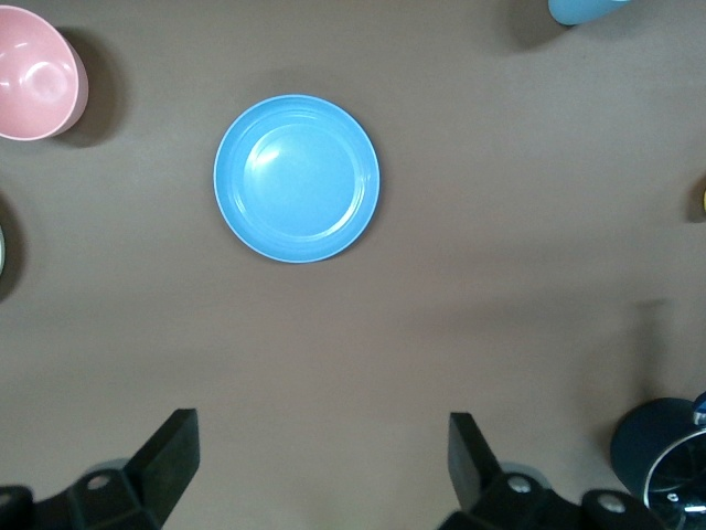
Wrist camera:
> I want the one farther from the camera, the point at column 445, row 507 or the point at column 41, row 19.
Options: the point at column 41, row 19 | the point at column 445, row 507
the point at column 445, row 507
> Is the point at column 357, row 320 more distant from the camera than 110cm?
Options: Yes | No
No
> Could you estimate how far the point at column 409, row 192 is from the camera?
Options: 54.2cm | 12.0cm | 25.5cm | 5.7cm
54.2cm
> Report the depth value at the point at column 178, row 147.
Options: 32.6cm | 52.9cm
52.9cm
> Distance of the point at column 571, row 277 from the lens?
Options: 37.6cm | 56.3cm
56.3cm
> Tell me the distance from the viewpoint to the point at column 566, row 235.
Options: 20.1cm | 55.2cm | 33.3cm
55.2cm
